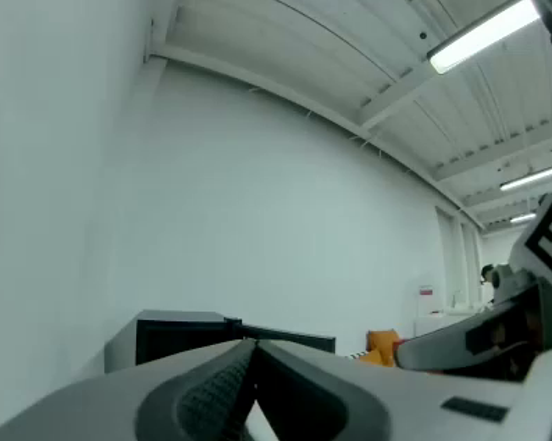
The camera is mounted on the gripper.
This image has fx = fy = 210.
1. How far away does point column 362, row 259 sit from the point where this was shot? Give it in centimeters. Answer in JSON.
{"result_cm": 178.0}
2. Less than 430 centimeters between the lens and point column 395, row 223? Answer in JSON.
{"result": true}
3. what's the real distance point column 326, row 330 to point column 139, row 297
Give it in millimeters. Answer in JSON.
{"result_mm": 1267}
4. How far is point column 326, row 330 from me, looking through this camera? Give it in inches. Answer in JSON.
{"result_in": 56.1}
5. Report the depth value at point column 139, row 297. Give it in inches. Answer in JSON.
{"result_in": 34.6}
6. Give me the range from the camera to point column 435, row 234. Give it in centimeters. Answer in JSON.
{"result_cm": 284.4}
